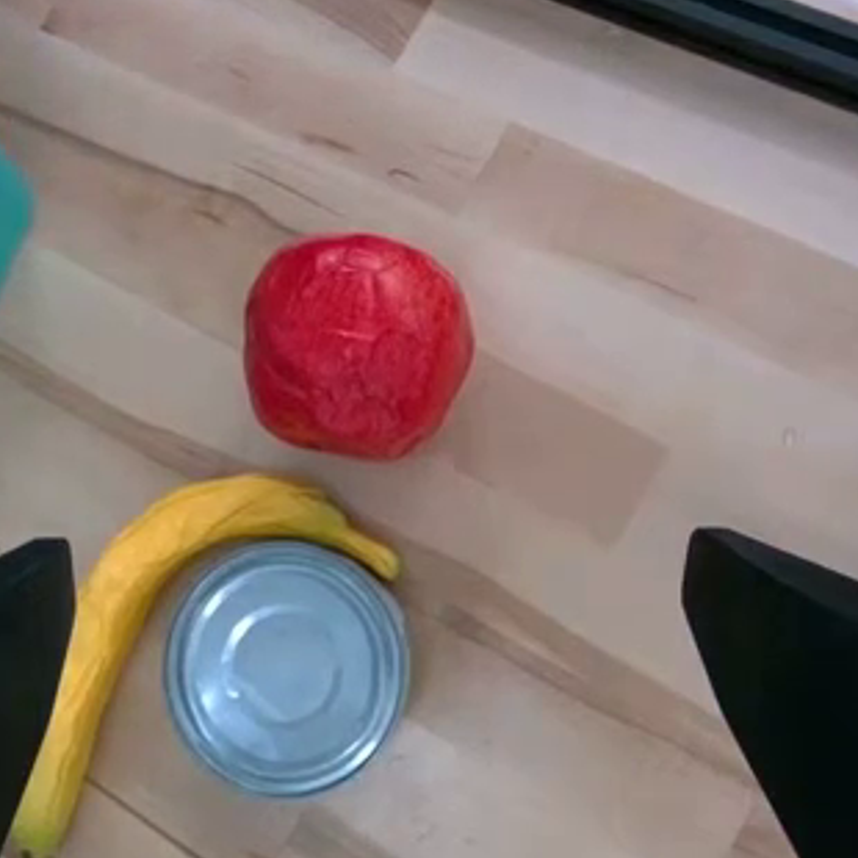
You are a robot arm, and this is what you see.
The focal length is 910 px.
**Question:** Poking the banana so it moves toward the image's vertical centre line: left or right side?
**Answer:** Left.

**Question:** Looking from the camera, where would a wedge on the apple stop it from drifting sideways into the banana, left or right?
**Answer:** Left.

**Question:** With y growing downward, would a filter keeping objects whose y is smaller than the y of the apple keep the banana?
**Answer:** No.

